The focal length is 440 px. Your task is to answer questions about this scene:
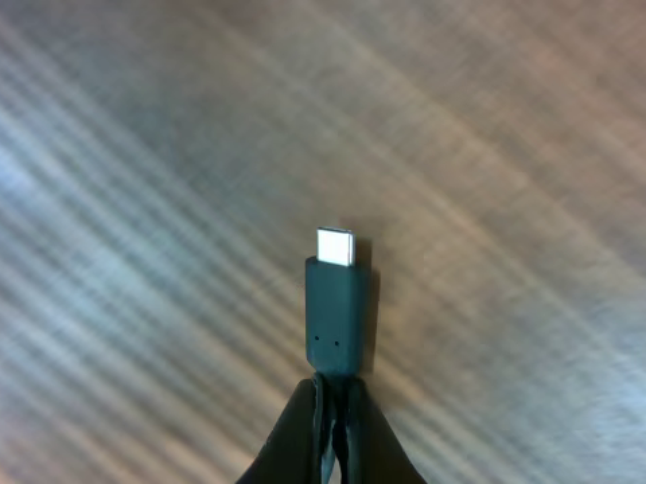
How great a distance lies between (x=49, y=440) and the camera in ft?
0.367

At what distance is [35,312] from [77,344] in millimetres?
13

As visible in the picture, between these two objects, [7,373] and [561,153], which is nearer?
[561,153]

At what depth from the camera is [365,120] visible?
0.086m

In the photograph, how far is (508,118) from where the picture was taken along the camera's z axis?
0.082 m

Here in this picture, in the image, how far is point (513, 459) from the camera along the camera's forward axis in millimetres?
94

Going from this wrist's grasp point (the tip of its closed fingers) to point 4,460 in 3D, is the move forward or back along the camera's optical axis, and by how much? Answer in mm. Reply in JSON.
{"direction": "forward", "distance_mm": 20}

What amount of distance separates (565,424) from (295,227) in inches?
2.80

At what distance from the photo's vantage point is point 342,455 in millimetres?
93

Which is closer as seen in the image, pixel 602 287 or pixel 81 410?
pixel 602 287

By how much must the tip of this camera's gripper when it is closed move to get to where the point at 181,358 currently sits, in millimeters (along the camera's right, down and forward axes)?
(-35, -8, 7)

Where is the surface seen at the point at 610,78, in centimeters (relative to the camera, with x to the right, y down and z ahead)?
(5.3, -3.0, 7.8)

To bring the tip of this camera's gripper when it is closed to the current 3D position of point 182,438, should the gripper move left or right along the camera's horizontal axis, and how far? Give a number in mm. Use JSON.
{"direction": "left", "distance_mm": 36}

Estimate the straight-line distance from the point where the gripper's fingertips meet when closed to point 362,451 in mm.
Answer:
33

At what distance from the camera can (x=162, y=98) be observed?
9.1 centimetres

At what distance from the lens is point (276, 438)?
0.067 metres

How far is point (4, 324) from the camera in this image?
107 millimetres

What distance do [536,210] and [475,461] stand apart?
57mm

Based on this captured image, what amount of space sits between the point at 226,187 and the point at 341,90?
3.1cm

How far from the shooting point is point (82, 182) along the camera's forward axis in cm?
9.7

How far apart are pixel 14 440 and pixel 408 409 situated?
10.1cm

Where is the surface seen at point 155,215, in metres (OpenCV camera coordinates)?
(-0.036, -0.006, 0.096)

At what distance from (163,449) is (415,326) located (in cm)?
6.9

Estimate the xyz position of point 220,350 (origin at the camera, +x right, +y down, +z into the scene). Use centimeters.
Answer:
(-2.3, 2.5, 10.0)
